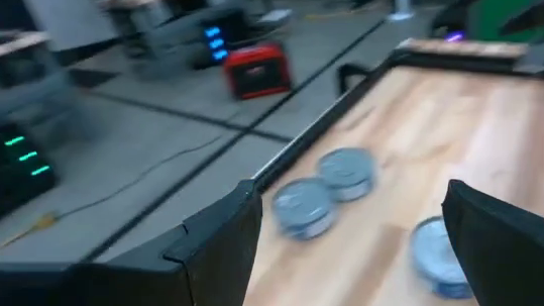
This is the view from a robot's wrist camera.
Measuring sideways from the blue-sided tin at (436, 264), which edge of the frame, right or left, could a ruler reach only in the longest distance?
left
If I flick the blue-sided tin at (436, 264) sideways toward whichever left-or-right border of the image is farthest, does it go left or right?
left
